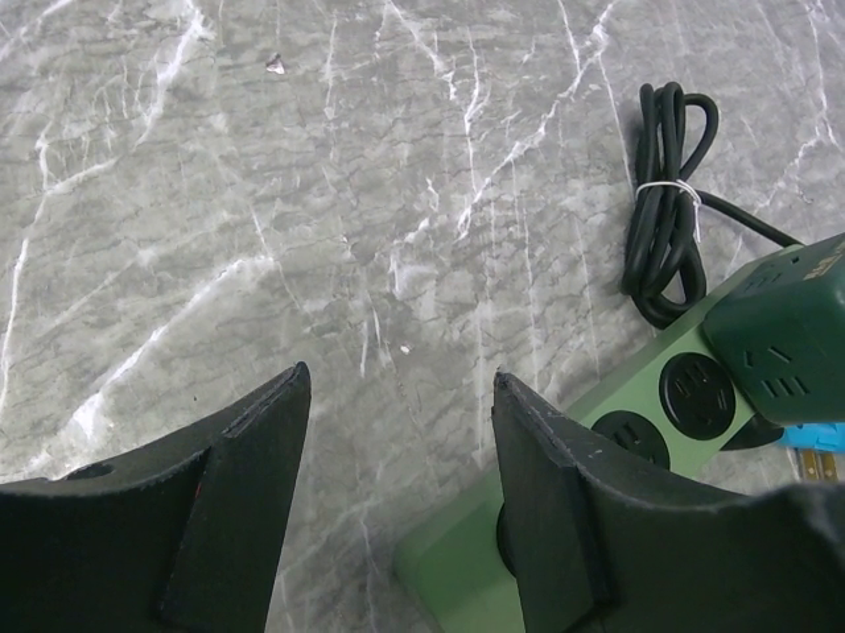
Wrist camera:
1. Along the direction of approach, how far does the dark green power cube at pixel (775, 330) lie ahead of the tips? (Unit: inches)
1.4in
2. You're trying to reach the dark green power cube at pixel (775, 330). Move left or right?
right
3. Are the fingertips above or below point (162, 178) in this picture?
below
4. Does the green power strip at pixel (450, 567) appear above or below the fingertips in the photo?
below
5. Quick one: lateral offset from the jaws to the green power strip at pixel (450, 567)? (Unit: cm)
right: 1.6cm
